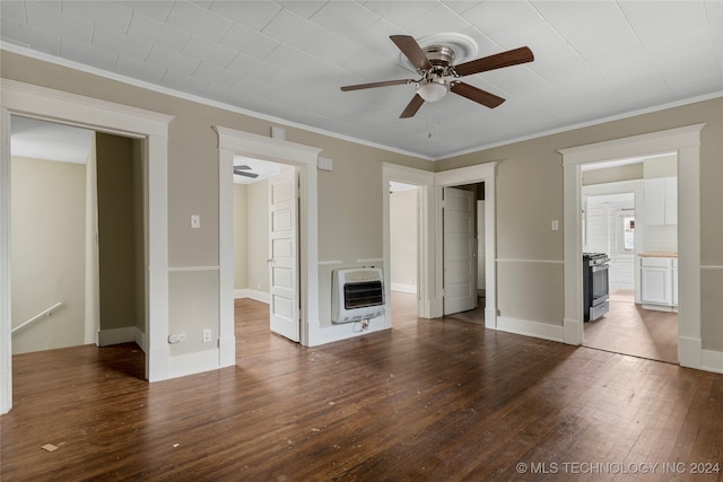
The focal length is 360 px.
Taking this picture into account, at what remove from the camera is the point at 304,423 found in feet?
7.55

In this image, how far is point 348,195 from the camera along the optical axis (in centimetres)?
445

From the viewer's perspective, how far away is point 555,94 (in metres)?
3.20

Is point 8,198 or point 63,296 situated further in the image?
point 63,296

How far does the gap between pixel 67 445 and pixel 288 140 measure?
3.07 metres

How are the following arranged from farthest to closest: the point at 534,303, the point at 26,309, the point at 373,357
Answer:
1. the point at 26,309
2. the point at 534,303
3. the point at 373,357

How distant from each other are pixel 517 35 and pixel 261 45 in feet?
5.54

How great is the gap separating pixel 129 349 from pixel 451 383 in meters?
3.47

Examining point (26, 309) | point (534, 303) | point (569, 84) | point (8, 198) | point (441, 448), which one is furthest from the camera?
point (26, 309)

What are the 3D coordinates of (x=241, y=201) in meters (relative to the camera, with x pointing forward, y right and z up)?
(7.86, -2.66, 0.87)

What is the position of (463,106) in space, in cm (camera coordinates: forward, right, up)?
(346, 99, 131)

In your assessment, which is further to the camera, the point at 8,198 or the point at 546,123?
the point at 546,123

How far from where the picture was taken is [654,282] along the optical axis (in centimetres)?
591

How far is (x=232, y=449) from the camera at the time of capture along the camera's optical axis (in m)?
2.02

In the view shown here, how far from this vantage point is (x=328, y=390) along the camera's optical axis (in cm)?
284

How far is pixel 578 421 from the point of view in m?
2.30

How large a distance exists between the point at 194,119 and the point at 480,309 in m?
5.12

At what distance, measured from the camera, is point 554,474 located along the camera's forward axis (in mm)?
1781

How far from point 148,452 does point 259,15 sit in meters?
2.59

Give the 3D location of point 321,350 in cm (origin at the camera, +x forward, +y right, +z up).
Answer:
(390, -44, -120)

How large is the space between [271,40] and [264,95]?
907 mm

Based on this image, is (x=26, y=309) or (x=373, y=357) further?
(x=26, y=309)

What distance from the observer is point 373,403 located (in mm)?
2596
